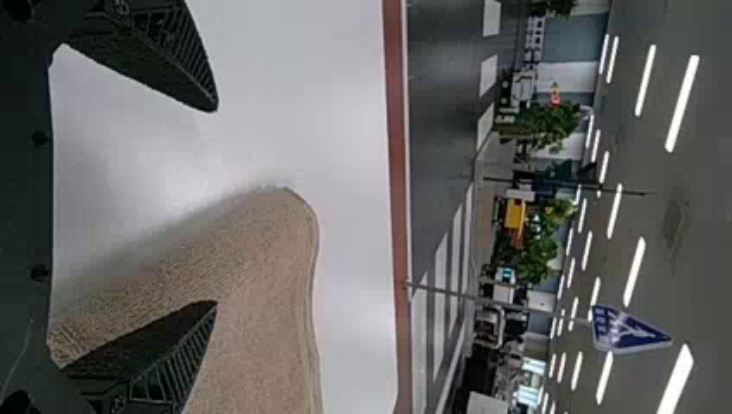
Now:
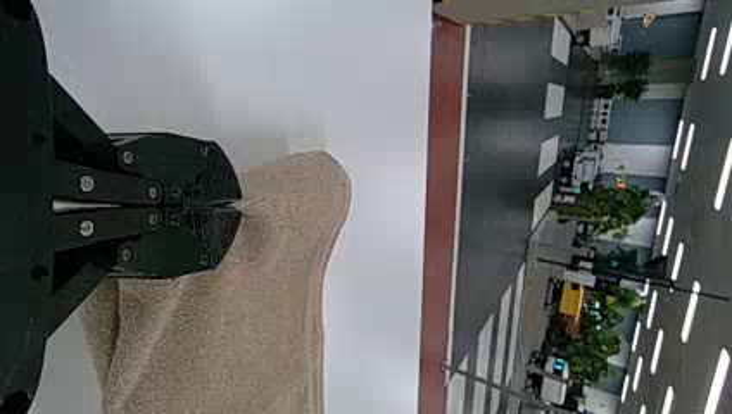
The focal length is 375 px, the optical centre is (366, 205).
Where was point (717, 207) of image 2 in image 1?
[637, 114]
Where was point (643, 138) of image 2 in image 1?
[572, 56]
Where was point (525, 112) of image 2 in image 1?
[464, 32]
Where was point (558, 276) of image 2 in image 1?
[502, 194]
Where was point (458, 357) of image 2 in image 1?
[418, 275]
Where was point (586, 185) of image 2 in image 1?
[524, 104]
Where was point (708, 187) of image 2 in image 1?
[630, 96]
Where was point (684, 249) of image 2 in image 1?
[609, 156]
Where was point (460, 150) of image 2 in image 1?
[403, 68]
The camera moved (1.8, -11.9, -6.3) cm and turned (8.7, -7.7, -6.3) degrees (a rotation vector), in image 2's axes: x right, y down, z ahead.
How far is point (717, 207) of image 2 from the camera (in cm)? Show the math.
Same point in image 1: (637, 114)
Lens distortion: small
Without the rotation = (637, 114) rotated by (-8.7, 7.7, 6.3) degrees = (722, 201)
Parallax in y = 201 - 207 = -6 px, too small to triangulate
Estimated depth ~ 653.3 cm
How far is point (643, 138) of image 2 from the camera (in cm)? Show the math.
Same point in image 1: (572, 56)
Lens distortion: small
Without the rotation = (572, 56) rotated by (-8.7, 7.7, 6.3) degrees = (645, 135)
Parallax in y = 135 - 138 = -3 px, too small to triangulate
Estimated depth ~ 1121.2 cm
